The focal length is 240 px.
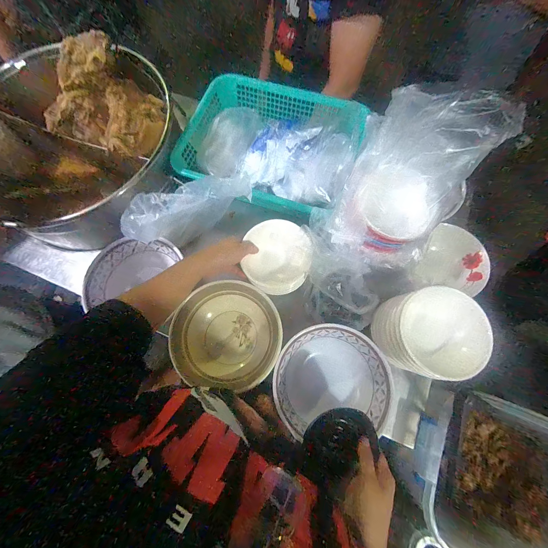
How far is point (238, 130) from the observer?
570mm

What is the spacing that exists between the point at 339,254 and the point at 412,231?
119 mm

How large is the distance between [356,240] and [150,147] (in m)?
0.443

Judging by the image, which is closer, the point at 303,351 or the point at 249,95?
the point at 303,351

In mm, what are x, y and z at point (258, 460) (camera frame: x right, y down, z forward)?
(-16, 194, 252)

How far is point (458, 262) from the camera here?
0.470 m

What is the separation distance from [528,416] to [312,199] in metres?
0.641

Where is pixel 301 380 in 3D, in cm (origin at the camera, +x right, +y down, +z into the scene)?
(5.1, 19.9, 45.2)

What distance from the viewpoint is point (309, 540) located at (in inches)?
8.34

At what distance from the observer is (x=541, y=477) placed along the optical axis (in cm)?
47.8

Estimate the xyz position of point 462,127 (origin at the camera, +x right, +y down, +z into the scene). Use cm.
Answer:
(22.5, -17.6, 29.0)

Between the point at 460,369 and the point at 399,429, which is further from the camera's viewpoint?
the point at 399,429

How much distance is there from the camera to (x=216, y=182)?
1.630 feet

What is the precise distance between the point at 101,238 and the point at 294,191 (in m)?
0.461

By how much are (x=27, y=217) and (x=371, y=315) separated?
667 millimetres

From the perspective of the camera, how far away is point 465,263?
0.461 meters

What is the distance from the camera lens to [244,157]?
561mm

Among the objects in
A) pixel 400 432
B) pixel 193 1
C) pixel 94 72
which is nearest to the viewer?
pixel 400 432

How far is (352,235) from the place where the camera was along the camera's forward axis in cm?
37.9

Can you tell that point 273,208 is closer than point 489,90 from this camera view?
No

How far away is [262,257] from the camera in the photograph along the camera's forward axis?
463 millimetres

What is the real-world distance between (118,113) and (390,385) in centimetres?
70.6

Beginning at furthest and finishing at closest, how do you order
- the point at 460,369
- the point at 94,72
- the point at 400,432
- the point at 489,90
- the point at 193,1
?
1. the point at 193,1
2. the point at 94,72
3. the point at 400,432
4. the point at 460,369
5. the point at 489,90
